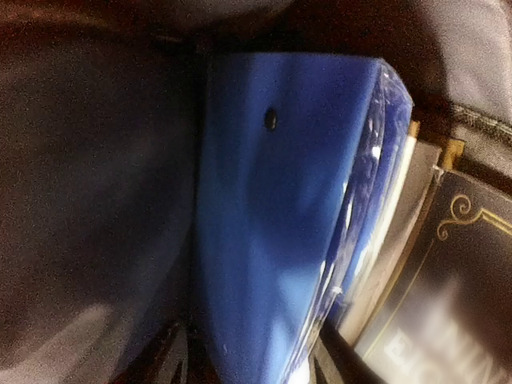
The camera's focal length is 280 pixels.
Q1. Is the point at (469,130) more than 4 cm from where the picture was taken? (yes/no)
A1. yes

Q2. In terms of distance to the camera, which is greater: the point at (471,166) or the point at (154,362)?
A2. point at (471,166)

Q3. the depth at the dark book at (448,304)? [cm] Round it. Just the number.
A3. 8

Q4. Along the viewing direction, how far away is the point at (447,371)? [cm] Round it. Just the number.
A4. 7

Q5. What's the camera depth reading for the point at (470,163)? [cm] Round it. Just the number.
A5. 9

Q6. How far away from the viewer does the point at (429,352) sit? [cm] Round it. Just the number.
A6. 8

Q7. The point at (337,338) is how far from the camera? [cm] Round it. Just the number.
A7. 8

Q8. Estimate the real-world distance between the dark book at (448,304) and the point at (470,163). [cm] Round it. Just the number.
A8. 6

